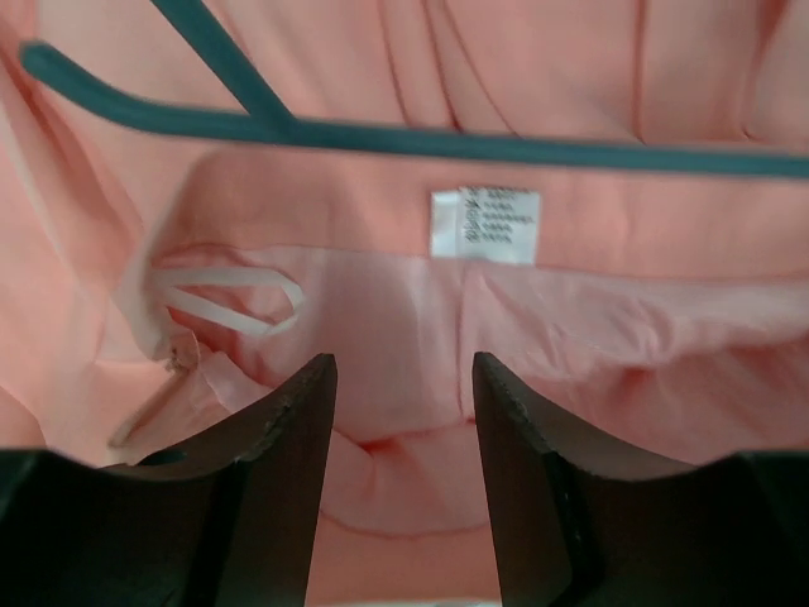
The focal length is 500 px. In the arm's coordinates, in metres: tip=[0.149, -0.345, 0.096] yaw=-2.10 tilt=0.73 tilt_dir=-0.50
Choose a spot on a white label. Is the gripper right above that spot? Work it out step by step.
White label: pixel (484, 224)
Going straight down, the gripper lands at: (402, 315)
Offset right in the image ≈ 0.035 m
Offset up in the image ≈ 0.039 m
Image right, in the arm's axes = (cos(yaw), sin(yaw)) = (cos(-2.10), sin(-2.10)) = (-0.505, -0.863)
Image up, in the arm's axes = (-sin(yaw), cos(yaw)) = (0.863, -0.505)
Move = offset right · image right + offset up · image up = 0.035 · (-0.505, -0.863) + 0.039 · (0.863, -0.505) = (0.016, -0.050) m
New position = tip + move = (0.149, -0.345) + (0.016, -0.050) = (0.165, -0.395) m
Length of the move = √(0.016² + (-0.050)²) = 0.052 m
Lined up (within 0.02 m)? 0.052 ≥ 0.02, so no
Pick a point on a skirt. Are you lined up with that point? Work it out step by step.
Skirt: pixel (607, 76)
Going straight down, the gripper lands at: (402, 315)
Offset right in the image ≈ 0.085 m
Offset up in the image ≈ 0.097 m
Image right, in the arm's axes = (cos(yaw), sin(yaw)) = (cos(-2.10), sin(-2.10)) = (-0.505, -0.863)
Image up, in the arm's axes = (-sin(yaw), cos(yaw)) = (0.863, -0.505)
Move = offset right · image right + offset up · image up = 0.085 · (-0.505, -0.863) + 0.097 · (0.863, -0.505) = (0.041, -0.122) m
New position = tip + move = (0.149, -0.345) + (0.041, -0.122) = (0.190, -0.467) m
Length of the move = √(0.041² + (-0.122)²) = 0.129 m
Lined up (within 0.02 m)? 0.129 ≥ 0.02, so no
